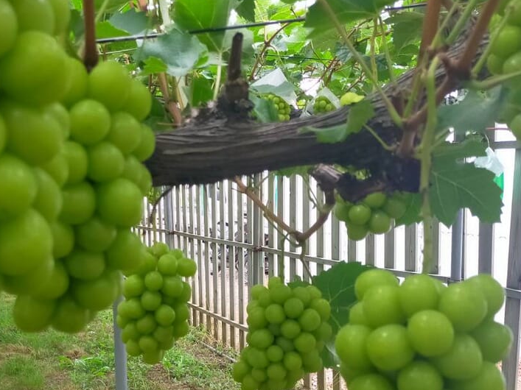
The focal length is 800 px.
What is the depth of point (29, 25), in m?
0.424
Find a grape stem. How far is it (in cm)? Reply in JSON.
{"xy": [426, 173], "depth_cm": 60.3}
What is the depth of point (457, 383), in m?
0.564
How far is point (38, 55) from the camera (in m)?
0.412
